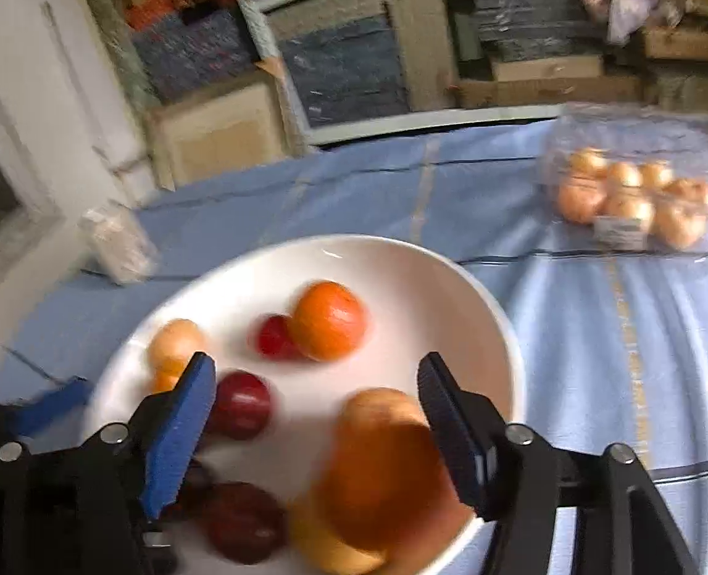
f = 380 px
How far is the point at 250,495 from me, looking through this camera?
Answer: Approx. 14.0 cm
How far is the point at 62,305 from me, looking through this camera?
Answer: Approx. 39.1 cm
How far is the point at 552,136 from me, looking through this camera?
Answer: Approx. 26.5 cm
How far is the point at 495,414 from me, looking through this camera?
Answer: Approx. 8.6 cm
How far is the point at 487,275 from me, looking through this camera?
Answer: Approx. 25.3 cm
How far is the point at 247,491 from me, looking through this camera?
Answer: Approx. 14.1 cm
